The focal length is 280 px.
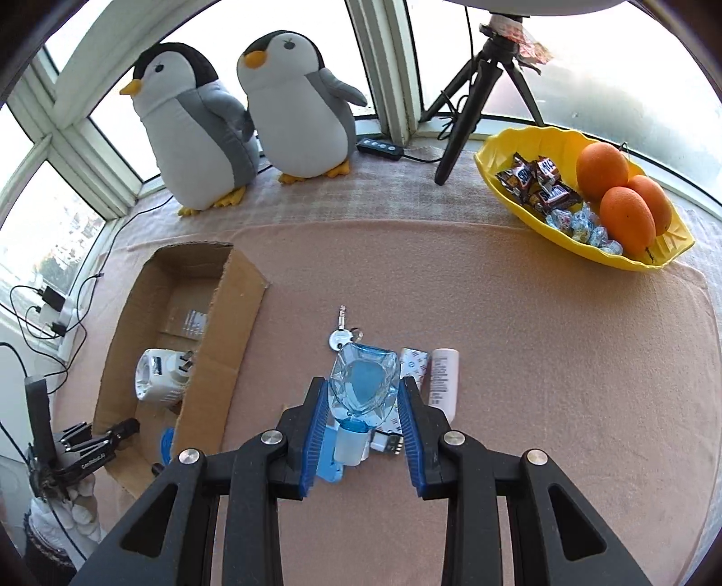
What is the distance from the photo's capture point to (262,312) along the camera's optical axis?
0.271 metres

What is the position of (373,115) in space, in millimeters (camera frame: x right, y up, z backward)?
(17, 304, -351)

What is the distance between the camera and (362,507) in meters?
0.177

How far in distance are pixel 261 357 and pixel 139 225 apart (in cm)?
52.2

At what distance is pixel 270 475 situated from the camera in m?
0.063

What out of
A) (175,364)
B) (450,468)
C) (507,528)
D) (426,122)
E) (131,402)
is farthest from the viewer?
(426,122)

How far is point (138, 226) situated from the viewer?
1.505ft

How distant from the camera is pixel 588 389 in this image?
0.171 metres

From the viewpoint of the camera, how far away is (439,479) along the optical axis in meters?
0.063

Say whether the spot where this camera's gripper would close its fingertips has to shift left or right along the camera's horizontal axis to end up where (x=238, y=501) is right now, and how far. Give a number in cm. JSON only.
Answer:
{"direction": "left", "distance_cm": 3.0}

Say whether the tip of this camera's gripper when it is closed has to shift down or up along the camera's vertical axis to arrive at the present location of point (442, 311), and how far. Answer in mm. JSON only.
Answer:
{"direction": "up", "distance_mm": 38}

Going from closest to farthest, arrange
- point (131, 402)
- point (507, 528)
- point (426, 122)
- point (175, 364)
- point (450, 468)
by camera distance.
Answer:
point (450, 468)
point (507, 528)
point (175, 364)
point (131, 402)
point (426, 122)

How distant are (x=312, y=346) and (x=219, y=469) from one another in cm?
18.0

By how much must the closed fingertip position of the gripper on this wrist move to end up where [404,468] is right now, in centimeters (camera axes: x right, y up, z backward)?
(3.1, -8.0, -5.6)

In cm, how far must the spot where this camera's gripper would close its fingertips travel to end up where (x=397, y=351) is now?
10.0

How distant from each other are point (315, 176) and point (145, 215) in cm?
45.0

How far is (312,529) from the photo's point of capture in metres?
0.175

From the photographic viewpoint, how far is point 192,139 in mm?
276

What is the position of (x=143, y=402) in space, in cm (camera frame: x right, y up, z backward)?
(-27.1, -11.1, -25.4)

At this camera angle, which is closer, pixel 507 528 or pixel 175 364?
pixel 507 528

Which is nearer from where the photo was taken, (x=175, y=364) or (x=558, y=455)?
(x=558, y=455)

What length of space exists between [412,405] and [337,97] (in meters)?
0.326

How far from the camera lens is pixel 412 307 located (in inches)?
9.38

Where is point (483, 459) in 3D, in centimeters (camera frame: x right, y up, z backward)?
(3.3, -4.0, -6.4)

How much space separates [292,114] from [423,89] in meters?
0.191

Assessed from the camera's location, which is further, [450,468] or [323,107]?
[323,107]

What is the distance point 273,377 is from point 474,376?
173 mm
